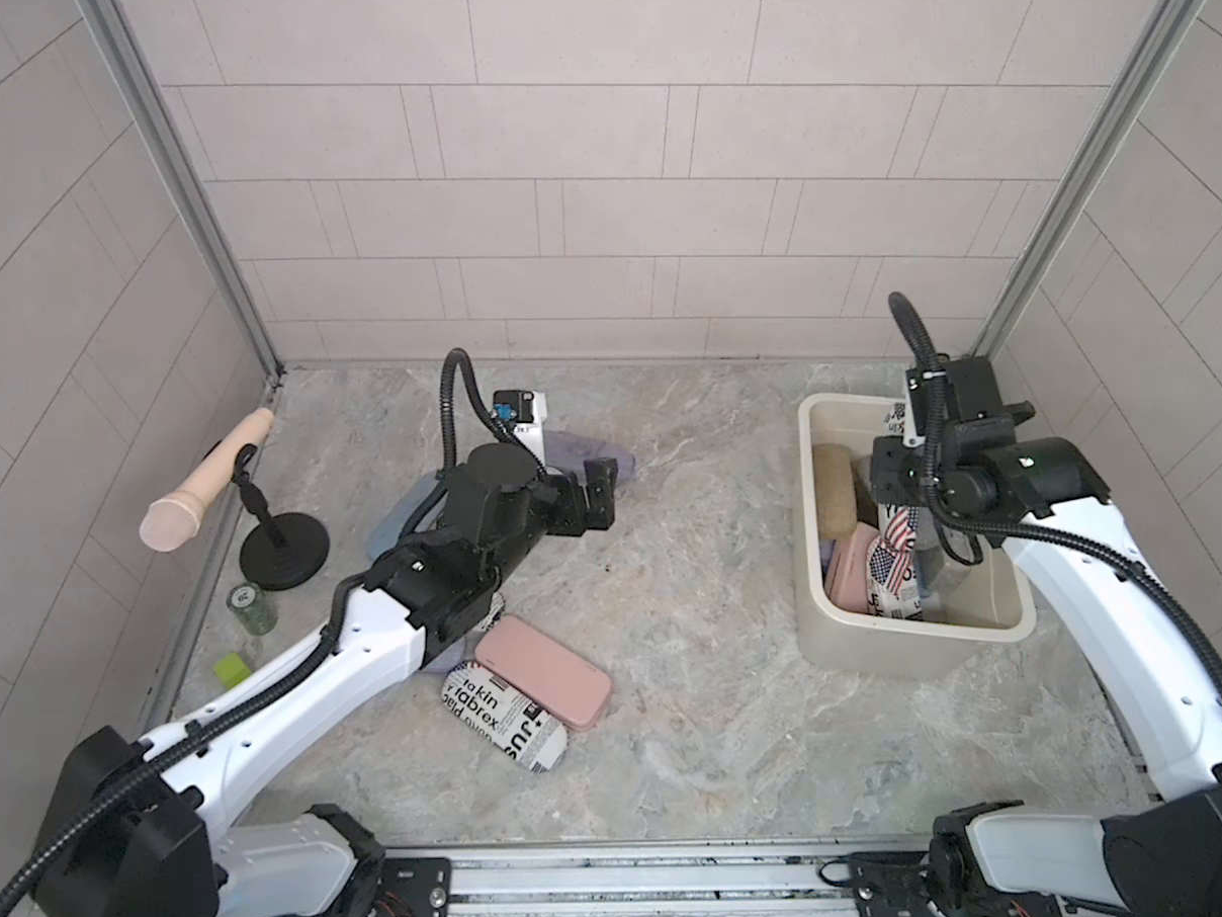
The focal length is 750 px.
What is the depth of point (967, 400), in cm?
58.6
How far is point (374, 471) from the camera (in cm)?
108.4
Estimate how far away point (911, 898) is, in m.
0.732
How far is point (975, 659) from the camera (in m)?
0.906
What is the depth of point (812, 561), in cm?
80.2
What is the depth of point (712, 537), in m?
1.019
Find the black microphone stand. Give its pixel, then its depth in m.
(277, 555), 0.965 m
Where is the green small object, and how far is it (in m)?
(256, 611), 0.875 m
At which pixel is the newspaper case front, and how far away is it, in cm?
(533, 739), 81.3 cm
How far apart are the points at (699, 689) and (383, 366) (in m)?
0.715
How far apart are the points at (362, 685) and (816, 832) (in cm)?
54.5
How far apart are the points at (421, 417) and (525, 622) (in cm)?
39.3
